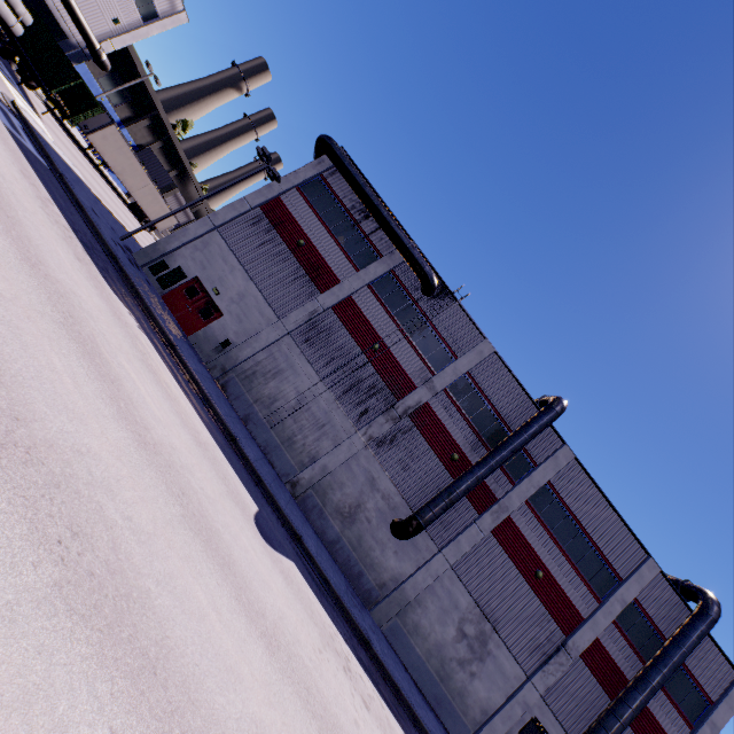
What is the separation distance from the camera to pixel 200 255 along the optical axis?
22.1 metres

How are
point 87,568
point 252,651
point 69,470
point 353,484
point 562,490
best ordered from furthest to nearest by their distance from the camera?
point 562,490 → point 353,484 → point 252,651 → point 69,470 → point 87,568

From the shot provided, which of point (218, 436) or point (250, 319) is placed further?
point (250, 319)

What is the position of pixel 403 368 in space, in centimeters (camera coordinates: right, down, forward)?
(220, 10, 2231)

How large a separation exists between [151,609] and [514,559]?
68.6 ft

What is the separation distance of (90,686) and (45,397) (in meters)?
4.23

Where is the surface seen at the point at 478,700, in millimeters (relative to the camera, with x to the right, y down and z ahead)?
(5870, 17490, 19266)

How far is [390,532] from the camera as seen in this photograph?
66.8 ft

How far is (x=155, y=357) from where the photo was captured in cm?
1330

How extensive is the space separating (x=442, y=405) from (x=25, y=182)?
2051 cm

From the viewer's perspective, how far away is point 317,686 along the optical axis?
8.41 meters

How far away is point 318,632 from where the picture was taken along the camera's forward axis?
10.8 meters

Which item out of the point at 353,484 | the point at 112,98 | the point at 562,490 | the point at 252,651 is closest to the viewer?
the point at 252,651

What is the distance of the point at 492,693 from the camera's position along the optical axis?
19.4 m

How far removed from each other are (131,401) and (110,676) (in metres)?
6.26

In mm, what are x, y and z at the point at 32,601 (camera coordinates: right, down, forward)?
(-3295, 2312, 3617)

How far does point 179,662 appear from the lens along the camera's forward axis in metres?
4.92

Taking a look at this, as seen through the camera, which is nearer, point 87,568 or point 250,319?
point 87,568

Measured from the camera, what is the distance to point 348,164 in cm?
2295

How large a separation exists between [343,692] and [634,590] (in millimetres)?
20226

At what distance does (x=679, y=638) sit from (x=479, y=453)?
13813 mm

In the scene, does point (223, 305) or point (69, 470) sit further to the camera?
point (223, 305)

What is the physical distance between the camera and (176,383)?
13641mm
